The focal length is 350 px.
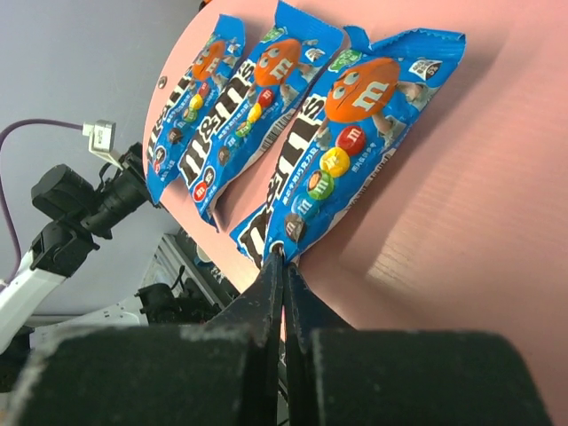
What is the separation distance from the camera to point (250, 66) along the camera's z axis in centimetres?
20.0

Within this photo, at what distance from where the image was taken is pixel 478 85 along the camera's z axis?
126 millimetres

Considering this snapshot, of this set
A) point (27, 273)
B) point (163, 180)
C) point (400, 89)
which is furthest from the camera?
point (27, 273)

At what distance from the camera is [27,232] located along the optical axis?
0.790 m

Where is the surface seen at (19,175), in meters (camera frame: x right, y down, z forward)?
(-0.571, -0.089, 0.733)

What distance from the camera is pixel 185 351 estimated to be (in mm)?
33

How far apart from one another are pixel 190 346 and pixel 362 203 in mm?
126

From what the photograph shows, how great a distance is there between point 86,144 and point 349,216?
80.9 cm

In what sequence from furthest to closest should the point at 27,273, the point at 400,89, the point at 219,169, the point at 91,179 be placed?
the point at 91,179 → the point at 27,273 → the point at 219,169 → the point at 400,89

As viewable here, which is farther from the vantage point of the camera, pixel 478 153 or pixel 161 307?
pixel 161 307

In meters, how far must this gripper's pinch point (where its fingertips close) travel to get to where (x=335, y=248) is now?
0.025

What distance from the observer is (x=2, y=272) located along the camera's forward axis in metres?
0.779

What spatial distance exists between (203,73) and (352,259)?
172 mm

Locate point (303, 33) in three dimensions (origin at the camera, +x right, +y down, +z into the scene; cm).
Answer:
(0.8, -9.8, 18.5)

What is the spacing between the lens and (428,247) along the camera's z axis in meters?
0.127

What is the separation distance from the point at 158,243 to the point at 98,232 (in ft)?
1.568

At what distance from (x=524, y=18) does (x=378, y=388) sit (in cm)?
14.4

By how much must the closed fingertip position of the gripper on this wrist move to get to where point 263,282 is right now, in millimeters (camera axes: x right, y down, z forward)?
(-6, 1, -43)

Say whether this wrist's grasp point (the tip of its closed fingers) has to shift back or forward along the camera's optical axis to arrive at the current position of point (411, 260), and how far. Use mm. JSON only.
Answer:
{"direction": "back", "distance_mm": 19}

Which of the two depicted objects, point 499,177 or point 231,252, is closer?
point 499,177

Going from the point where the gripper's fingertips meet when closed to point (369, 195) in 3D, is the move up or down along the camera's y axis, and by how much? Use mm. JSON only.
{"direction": "up", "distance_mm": 28}

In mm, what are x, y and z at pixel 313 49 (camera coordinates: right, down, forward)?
(13, -85, 176)

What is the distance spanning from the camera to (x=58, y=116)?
72.7cm

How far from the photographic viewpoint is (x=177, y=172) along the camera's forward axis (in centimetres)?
24.8

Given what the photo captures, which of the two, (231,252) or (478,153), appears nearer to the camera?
(478,153)

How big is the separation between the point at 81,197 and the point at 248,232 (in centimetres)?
44.8

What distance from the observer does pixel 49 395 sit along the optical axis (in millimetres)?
30
